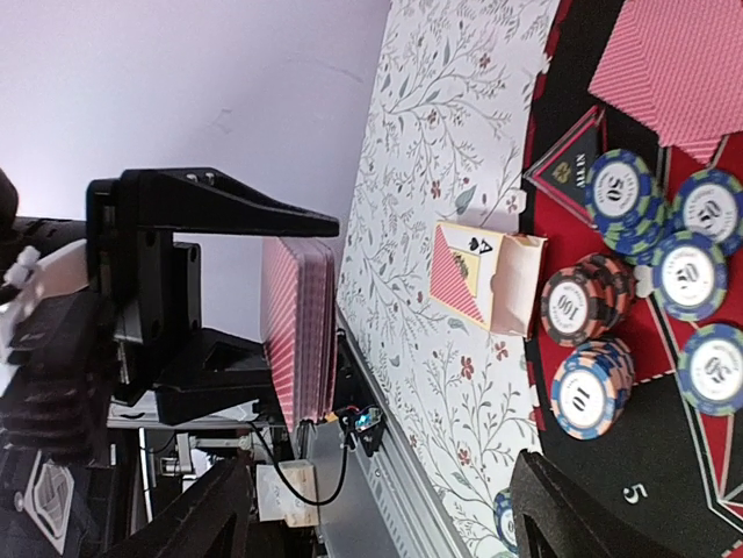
(1) how much left or right till im lined up with the cardboard card box at (483, 270)
Use mm.
Solution: Right by 71 mm.
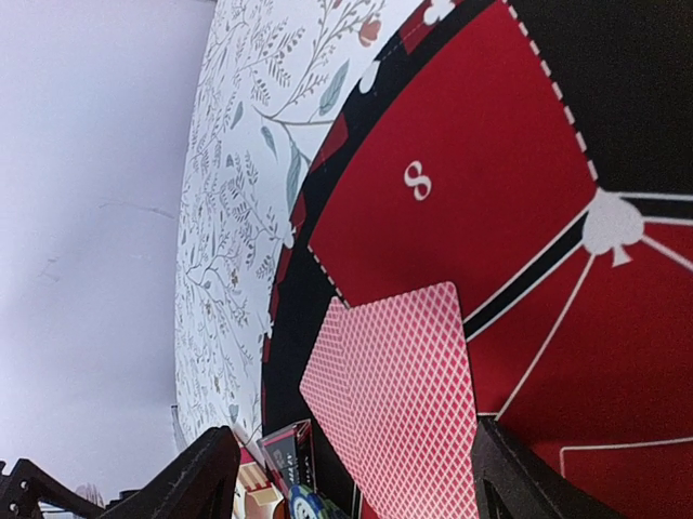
(2) how much left or right till im lined up with the red-diamond-backed card at (405, 348)
Use mm.
Solution: Right by 18 mm.
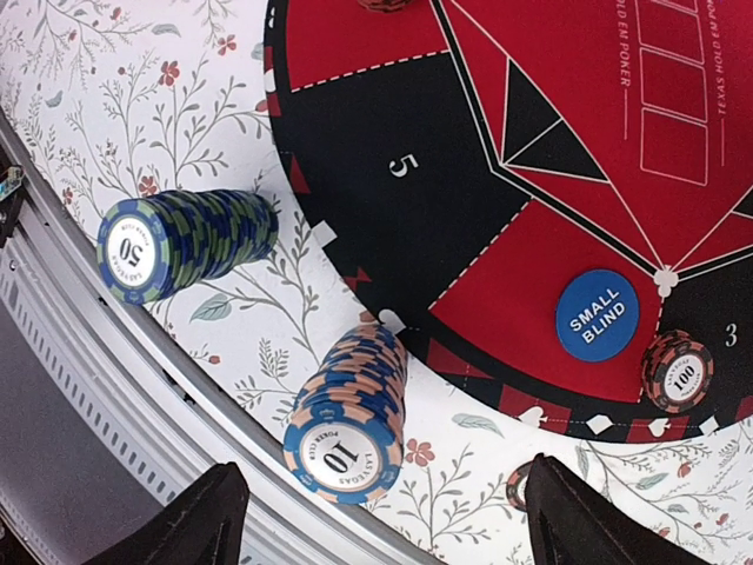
(3) how much left or right till im lined up with the blue disc
Use mm.
Solution: Right by 111 mm.
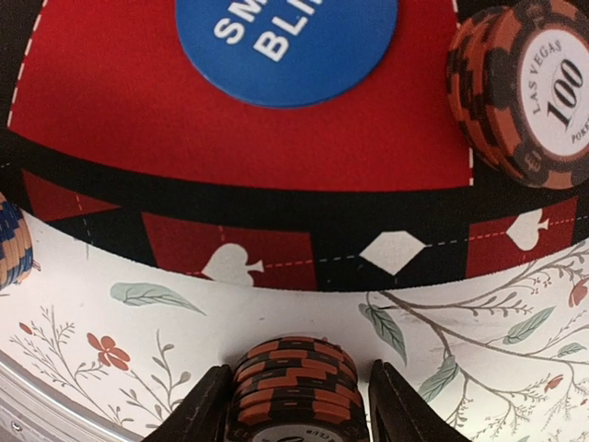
(4) how much left or right till im lined up with the blue disc at (271, 52)
Use mm.
Solution: Left by 7 mm.
